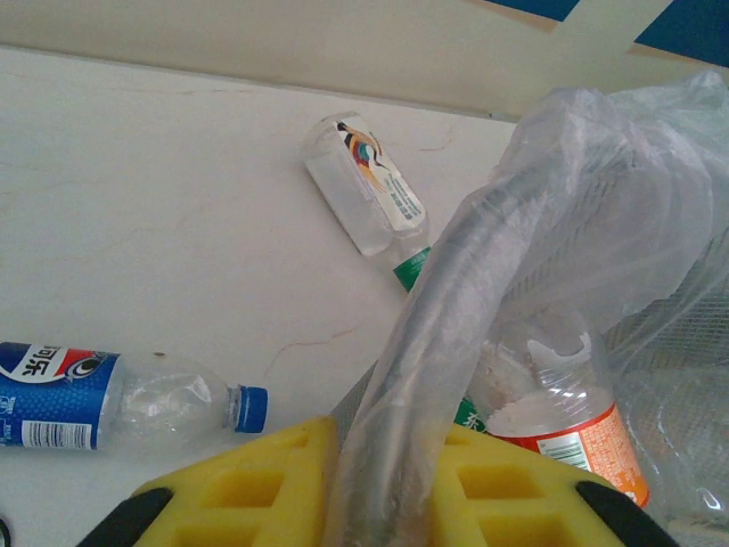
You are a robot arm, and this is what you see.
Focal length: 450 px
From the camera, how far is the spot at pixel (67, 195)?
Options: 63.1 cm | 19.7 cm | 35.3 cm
35.3 cm
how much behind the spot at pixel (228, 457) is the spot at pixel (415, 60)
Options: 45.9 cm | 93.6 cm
45.9 cm
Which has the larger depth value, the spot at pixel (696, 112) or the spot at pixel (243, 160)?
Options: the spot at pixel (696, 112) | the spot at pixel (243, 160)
the spot at pixel (243, 160)
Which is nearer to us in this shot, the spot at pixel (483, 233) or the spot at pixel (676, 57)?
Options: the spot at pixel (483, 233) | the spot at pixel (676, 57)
the spot at pixel (483, 233)
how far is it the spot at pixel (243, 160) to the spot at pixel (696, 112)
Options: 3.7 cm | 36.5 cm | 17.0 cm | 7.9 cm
36.5 cm
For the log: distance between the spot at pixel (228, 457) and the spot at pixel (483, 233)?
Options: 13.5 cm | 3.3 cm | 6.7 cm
6.7 cm
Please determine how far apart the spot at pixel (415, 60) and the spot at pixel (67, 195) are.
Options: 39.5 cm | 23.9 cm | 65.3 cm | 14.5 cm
39.5 cm
